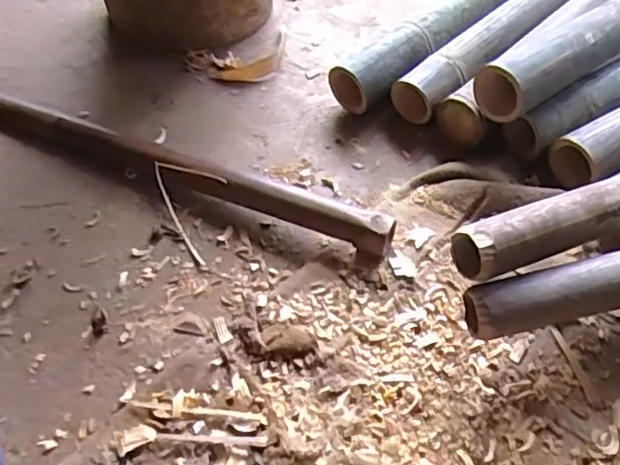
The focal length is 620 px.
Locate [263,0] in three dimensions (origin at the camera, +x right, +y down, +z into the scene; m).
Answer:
(-0.069, -0.357, 0.950)

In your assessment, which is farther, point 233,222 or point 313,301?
point 233,222

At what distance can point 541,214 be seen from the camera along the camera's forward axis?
59.2cm

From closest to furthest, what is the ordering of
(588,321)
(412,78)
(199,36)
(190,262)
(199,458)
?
(199,458) → (588,321) → (190,262) → (412,78) → (199,36)

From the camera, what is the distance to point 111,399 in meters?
0.642

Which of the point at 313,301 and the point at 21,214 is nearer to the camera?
the point at 313,301

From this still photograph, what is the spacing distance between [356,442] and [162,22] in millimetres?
654

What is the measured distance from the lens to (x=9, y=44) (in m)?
0.952

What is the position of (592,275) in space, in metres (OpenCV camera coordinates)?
(0.279, 0.043, 0.582)

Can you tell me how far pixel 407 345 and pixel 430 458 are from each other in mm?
116

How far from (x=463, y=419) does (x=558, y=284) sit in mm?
164

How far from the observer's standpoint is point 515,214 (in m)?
0.593

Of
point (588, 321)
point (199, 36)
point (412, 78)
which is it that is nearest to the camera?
point (588, 321)

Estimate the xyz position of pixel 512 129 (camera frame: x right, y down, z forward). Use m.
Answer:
(0.265, -0.134, 0.775)

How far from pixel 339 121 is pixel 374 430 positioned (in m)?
0.422

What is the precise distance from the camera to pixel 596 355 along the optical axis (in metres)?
0.642

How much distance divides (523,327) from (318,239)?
262mm

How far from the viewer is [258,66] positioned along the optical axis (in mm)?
907

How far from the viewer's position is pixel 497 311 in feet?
1.871

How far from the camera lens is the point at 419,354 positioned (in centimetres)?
64.5

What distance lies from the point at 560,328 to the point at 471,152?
27.4 cm

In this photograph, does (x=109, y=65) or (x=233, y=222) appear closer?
(x=233, y=222)

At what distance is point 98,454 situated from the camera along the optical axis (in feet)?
1.988
